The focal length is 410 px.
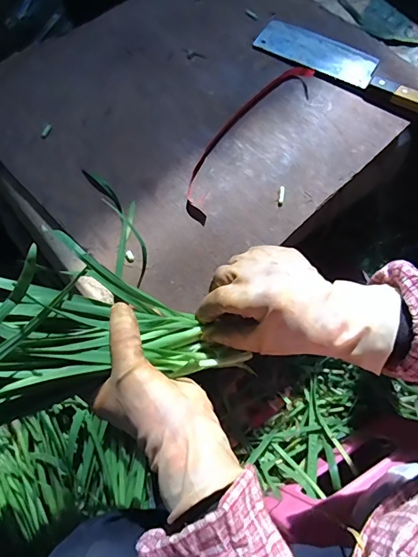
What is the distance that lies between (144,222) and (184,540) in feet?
1.096

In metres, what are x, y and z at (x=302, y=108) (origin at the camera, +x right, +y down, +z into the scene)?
(0.127, -0.232, 0.551)

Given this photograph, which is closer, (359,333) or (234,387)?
(359,333)

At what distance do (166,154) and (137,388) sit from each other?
327 millimetres

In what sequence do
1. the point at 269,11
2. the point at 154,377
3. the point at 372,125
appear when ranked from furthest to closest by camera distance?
1. the point at 269,11
2. the point at 372,125
3. the point at 154,377

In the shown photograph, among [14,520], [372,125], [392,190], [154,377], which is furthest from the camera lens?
[392,190]

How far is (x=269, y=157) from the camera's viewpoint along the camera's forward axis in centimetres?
52.4

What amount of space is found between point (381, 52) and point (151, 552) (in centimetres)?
66.0

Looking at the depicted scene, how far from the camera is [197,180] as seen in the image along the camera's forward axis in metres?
0.510

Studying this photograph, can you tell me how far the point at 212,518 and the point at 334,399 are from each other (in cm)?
50.9

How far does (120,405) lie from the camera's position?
0.310 metres

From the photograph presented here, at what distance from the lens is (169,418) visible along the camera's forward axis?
30.0 cm

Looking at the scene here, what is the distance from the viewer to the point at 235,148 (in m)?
0.529

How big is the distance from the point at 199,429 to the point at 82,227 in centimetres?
29.0

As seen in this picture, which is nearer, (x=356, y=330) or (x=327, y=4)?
(x=356, y=330)

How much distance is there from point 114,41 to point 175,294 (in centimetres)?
40.4

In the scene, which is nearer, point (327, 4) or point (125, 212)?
point (125, 212)

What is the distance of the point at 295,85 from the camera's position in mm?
563

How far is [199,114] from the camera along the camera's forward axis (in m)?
0.543

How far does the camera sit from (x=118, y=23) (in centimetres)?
59.9

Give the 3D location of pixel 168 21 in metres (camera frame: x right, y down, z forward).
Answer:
(-0.062, -0.391, 0.598)

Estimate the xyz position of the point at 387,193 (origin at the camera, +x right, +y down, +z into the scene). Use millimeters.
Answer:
(423, -203, 974)

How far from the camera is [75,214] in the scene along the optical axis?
49.2cm
